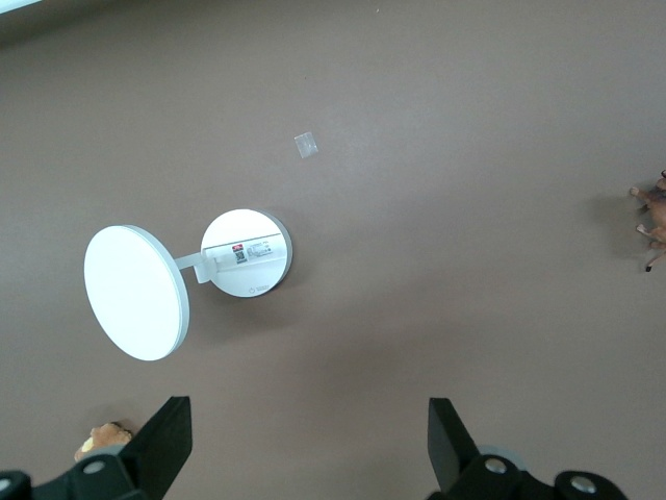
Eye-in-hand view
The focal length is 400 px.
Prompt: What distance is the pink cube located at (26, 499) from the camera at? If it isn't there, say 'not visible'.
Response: not visible

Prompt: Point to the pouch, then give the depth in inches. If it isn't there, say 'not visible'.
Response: not visible

Prompt: Distance, pixel (61, 300) to the white round-based stand located at (247, 253)? If it isn't there, say 'not visible'.
Response: 12.1 inches

